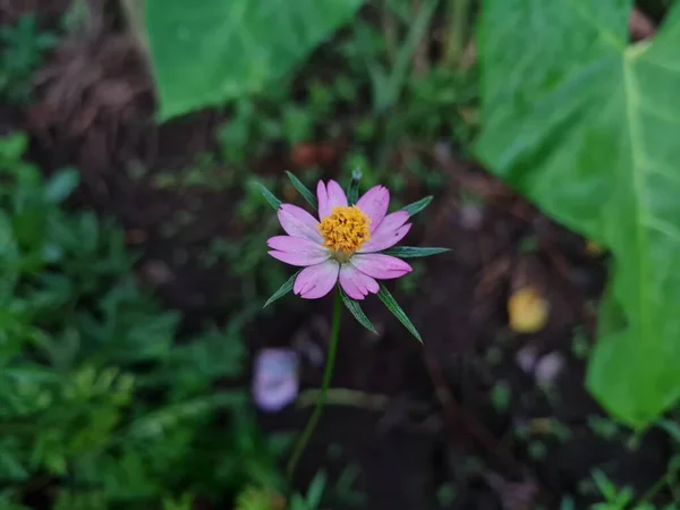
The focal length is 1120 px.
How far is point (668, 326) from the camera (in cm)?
29.9
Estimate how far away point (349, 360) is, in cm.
39.8
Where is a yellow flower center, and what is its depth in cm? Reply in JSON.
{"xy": [345, 230], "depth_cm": 24.0}
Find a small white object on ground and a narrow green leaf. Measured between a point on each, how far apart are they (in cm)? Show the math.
Small white object on ground: pixel (274, 379), depth ~ 39.3 cm
Narrow green leaf: pixel (413, 252), depth ~ 24.1 cm
Offset across the image ~ 5.9 cm
Depth offset = 39.3 - 24.1 = 15.2 cm
Straight-line distance = sqrt(offset across the image**2 + depth offset**2) = sqrt(5.9**2 + 15.2**2) = 16.3 cm
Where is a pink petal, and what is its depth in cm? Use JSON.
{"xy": [297, 251], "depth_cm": 24.2}
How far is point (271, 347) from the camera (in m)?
0.405
